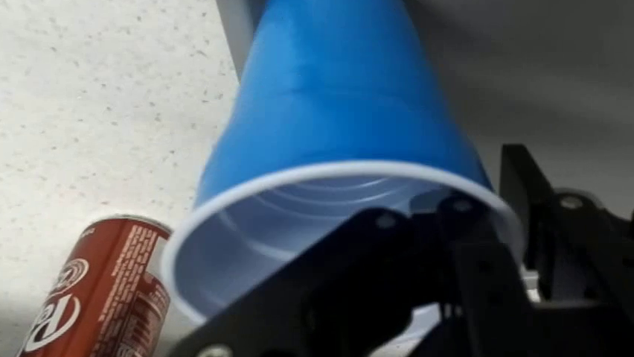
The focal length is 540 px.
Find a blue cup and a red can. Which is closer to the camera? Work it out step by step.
Blue cup: pixel (342, 39), depth ≈ 15.7 cm
Red can: pixel (84, 355), depth ≈ 23.5 cm
Compare the depths: 15.7 < 23.5
Closer: blue cup
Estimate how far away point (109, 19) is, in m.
0.229
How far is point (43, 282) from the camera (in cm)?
33.2
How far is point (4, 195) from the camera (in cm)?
28.7
